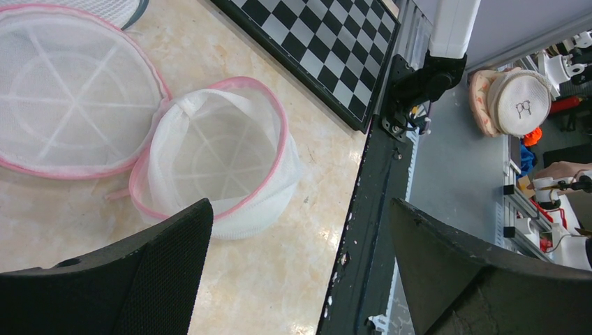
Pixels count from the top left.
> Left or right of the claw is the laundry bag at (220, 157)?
left
